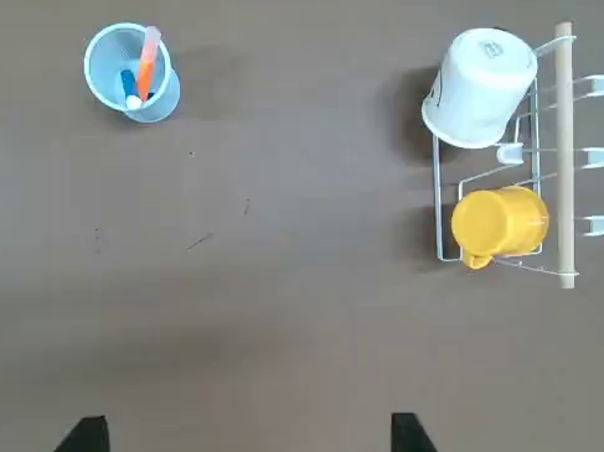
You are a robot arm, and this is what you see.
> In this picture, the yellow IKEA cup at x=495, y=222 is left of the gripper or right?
Right
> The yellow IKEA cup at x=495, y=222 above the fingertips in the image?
Yes
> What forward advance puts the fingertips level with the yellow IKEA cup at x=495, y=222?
32.0 cm
